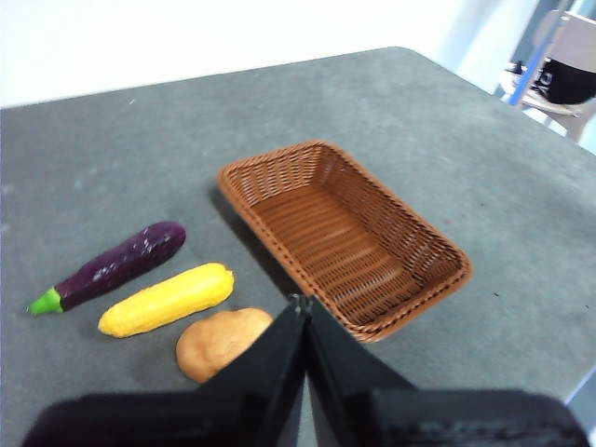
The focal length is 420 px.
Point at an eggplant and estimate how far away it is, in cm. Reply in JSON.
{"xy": [115, 265], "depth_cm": 44.6}
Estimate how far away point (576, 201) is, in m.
0.725
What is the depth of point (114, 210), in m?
0.541
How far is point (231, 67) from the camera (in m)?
0.863
